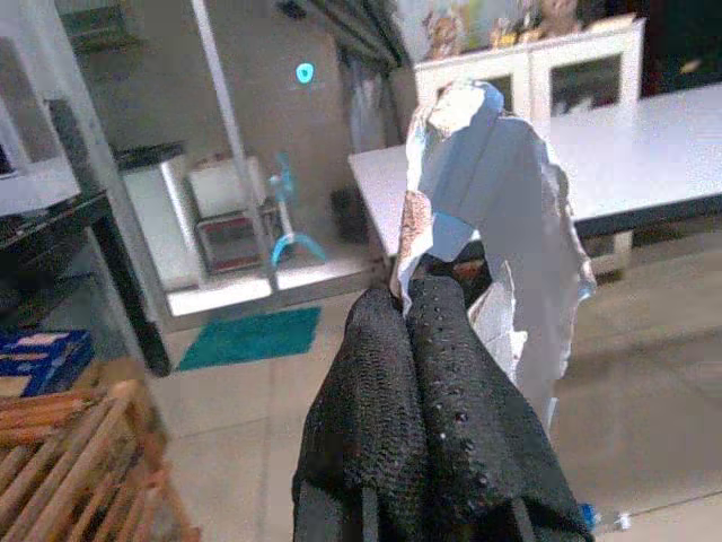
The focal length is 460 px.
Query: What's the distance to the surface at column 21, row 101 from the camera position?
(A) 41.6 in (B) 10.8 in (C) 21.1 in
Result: A
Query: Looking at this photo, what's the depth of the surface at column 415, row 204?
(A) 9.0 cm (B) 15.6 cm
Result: A
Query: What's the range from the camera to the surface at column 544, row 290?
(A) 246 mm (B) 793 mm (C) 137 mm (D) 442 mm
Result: C
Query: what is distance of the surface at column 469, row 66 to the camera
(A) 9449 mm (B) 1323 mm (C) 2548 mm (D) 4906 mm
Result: B
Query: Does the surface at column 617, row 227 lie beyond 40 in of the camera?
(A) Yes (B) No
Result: B
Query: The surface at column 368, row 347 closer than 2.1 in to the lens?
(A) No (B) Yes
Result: A
